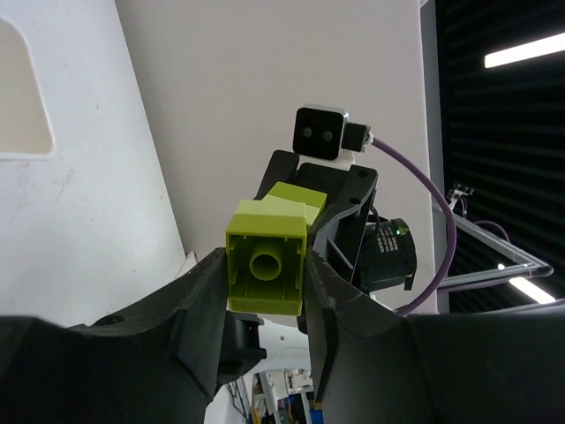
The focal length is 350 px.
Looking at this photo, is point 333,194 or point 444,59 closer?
point 333,194

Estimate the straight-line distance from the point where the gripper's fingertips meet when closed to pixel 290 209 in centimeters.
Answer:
2.2

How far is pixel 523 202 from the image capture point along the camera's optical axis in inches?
110.01

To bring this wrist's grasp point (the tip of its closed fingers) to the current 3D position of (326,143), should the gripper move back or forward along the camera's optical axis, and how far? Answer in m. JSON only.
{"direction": "forward", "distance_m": 0.144}

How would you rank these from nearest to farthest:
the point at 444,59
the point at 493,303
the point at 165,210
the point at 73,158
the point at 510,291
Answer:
the point at 73,158, the point at 165,210, the point at 510,291, the point at 493,303, the point at 444,59

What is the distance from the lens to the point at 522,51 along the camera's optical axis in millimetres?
2387

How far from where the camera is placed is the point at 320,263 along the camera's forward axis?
0.12 m

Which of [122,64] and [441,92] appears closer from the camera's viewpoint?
[122,64]

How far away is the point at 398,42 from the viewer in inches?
25.99

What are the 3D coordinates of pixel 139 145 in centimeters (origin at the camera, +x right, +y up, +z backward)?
(-24.0, 11.8, -56.8)

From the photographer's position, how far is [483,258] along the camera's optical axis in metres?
3.43

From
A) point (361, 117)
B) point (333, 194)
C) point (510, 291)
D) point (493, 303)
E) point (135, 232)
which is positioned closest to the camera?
point (333, 194)

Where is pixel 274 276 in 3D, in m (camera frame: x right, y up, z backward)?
(-0.004, -0.024, -0.141)

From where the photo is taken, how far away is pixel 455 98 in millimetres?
3484

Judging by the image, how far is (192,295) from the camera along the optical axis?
0.09m

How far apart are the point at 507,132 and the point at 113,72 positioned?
3.19 metres

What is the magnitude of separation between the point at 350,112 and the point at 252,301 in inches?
24.34

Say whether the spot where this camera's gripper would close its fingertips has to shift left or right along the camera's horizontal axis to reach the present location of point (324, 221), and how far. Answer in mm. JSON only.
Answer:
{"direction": "right", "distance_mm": 27}

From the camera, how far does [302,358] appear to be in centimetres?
48.3

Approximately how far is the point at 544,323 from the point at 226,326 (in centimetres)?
45.2

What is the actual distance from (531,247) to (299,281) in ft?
10.94

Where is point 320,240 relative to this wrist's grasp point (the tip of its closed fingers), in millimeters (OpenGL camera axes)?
(25, 4, -33)

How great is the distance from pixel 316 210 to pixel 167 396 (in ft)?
0.46

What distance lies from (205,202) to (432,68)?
12.348ft

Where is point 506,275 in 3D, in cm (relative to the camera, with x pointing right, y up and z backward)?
(60.6, -15.9, -93.3)

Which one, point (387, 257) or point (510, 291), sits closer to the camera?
point (387, 257)

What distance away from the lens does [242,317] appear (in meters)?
0.47
